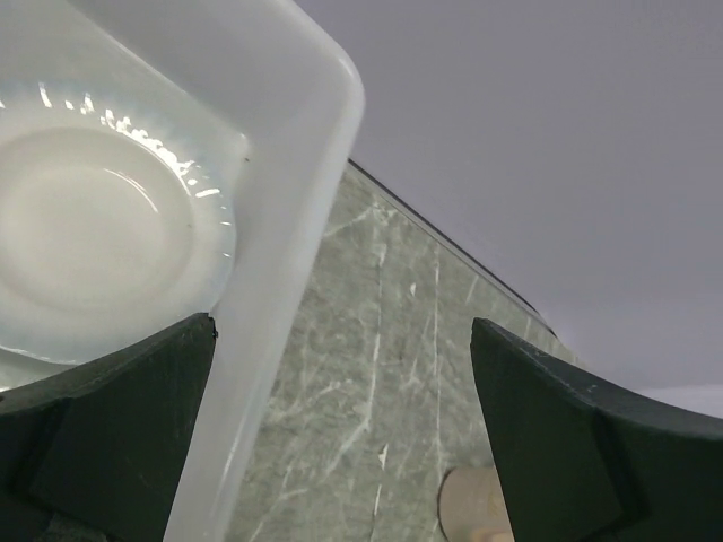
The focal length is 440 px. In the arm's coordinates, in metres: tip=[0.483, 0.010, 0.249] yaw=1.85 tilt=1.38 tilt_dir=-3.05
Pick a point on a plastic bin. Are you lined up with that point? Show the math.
Plastic bin: at (254, 61)
Spot straight below the gripper: (129, 397)
Gap right in the image ≈ 0.013 m
Gap up in the image ≈ 0.256 m
Image right, in the arm's axes = (cos(yaw), sin(yaw)) = (cos(1.85), sin(1.85)) = (-0.276, 0.961)
Image up, in the arm's axes = (-sin(yaw), cos(yaw)) = (-0.961, -0.276)
Move = gap right · image right + gap up · image up = 0.013 · (-0.276, 0.961) + 0.256 · (-0.961, -0.276) = (-0.250, -0.058) m
New position = tip + move = (0.483, 0.010) + (-0.250, -0.058) = (0.233, -0.048) m
Length of the move = √((-0.250)² + (-0.058)²) = 0.257 m
Lined up (within 0.02 m)? 0.257 ≥ 0.02, so no
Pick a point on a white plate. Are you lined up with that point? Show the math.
White plate: at (119, 228)
Spot straight below the gripper: (129, 397)
Gap right in the image ≈ -0.035 m
Gap up in the image ≈ 0.117 m
Image right, in the arm's axes = (cos(yaw), sin(yaw)) = (cos(1.85), sin(1.85)) = (-0.276, 0.961)
Image up, in the arm's axes = (-sin(yaw), cos(yaw)) = (-0.961, -0.276)
Move = gap right · image right + gap up · image up = -0.035 · (-0.276, 0.961) + 0.117 · (-0.961, -0.276) = (-0.103, -0.066) m
New position = tip + move = (0.483, 0.010) + (-0.103, -0.066) = (0.380, -0.056) m
Length of the move = √((-0.103)² + (-0.066)²) = 0.122 m
Lined up (within 0.02 m)? 0.122 ≥ 0.02, so no
